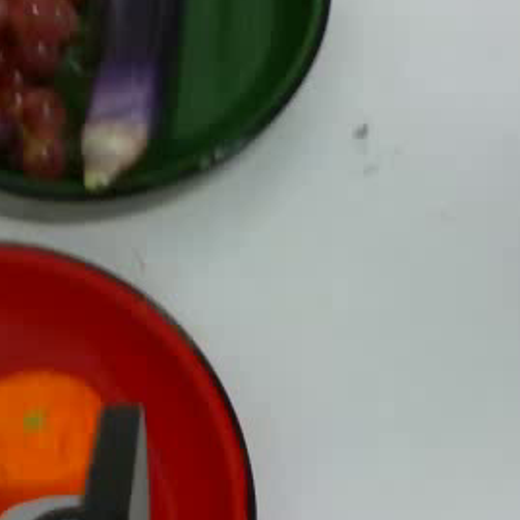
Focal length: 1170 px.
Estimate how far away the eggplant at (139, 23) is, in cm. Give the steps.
Actual span: about 3.5 cm
Opposite edges: (106, 19), (179, 28)
Span in pixels = sqrt((179 - 106)^2 + (28 - 19)^2) = 74 px
Depth = focal length * actual span / span in pixels = 1170 * 3.5 / 74 = 55.3 cm
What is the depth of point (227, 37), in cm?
57.0
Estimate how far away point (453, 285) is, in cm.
51.3
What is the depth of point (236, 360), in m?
0.504
